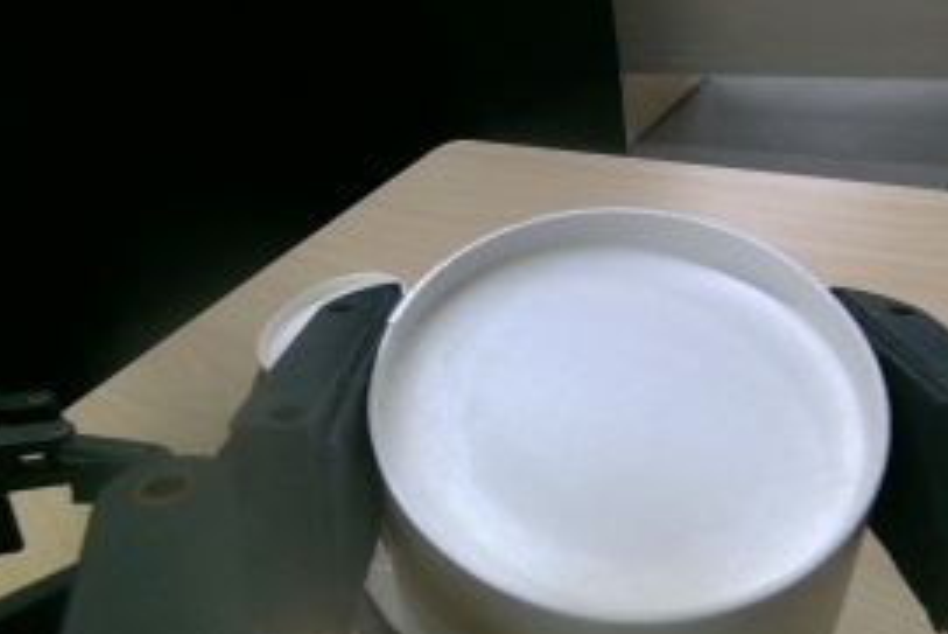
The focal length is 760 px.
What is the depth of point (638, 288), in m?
0.091
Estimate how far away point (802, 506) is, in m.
0.072
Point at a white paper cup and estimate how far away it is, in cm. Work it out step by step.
Location: (631, 422)
Edge pixels: (379, 462), (883, 462)
Size in pixels = 883 − 379 = 504 px
Actual size ≈ 4.9 cm
Distance = focal length × actual size / size in pixels = 760 × 4.9 / 504 = 7.4 cm
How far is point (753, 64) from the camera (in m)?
1.743
